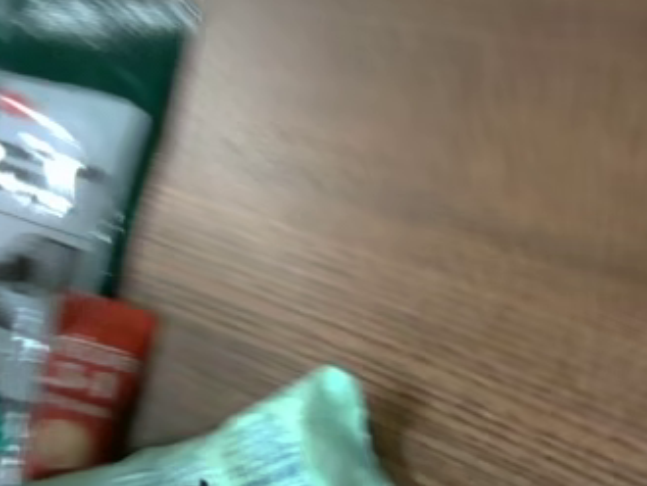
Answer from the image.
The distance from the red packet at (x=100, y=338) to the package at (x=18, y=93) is 9.5 centimeters.
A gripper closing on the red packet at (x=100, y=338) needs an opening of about 3.0 centimeters.
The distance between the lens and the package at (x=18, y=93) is 22.7 centimeters.
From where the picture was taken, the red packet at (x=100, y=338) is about 20.9 centimeters away.
